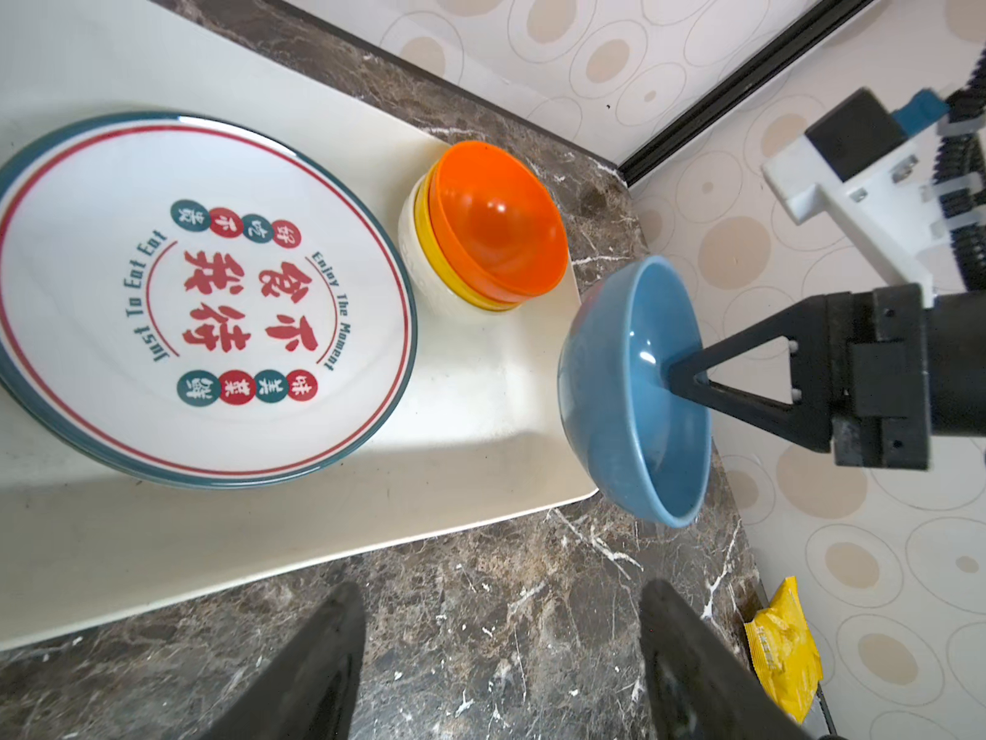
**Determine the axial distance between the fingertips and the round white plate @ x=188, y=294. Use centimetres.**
15.7 cm ahead.

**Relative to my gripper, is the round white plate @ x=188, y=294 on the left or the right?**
Left, that's it.

